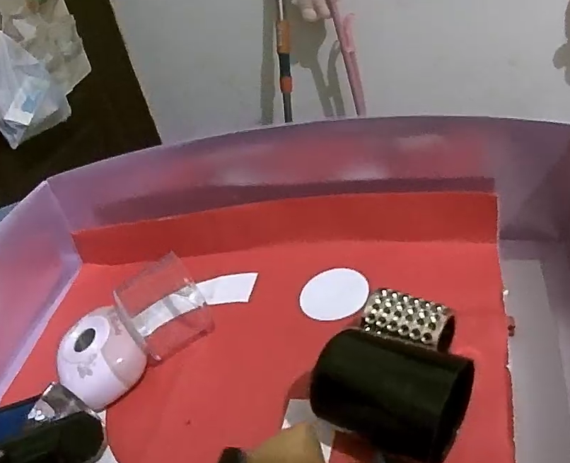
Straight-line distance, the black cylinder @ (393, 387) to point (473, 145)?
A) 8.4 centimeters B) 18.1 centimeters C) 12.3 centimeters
C
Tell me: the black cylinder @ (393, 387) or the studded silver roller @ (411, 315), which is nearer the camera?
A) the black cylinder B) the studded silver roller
A
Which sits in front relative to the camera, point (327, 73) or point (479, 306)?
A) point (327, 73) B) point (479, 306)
B
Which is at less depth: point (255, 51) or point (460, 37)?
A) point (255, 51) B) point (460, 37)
B
